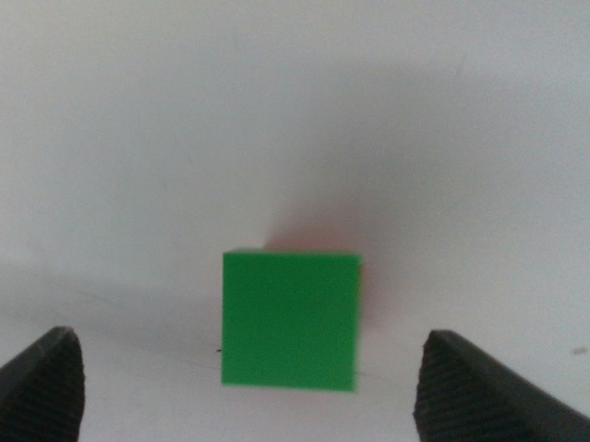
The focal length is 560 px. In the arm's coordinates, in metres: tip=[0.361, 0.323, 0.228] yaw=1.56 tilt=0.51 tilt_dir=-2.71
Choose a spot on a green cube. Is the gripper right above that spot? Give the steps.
Green cube: pixel (290, 318)
Going straight down, the gripper lands at: (298, 327)
Error right in the picture: about -0.002 m
Error up in the picture: about 0.004 m
Picture right, in the arm's axes = (cos(yaw), sin(yaw)) = (cos(1.56), sin(1.56)) = (0.011, 1.000)
Picture up, in the arm's axes = (-sin(yaw), cos(yaw)) = (-1.000, 0.011)
Move = error right * picture right + error up * picture up = -0.002 * (0.011, 1.000) + 0.004 * (-1.000, 0.011) = (-0.004, -0.002) m
Goal = tip + move = (0.361, 0.323) + (-0.004, -0.002) = (0.357, 0.321) m
Length of the move = sqrt((-0.004)^2 + (-0.002)^2) = 0.004 m
Lined up (within 0.02 m)? 0.004 < 0.02, so yes
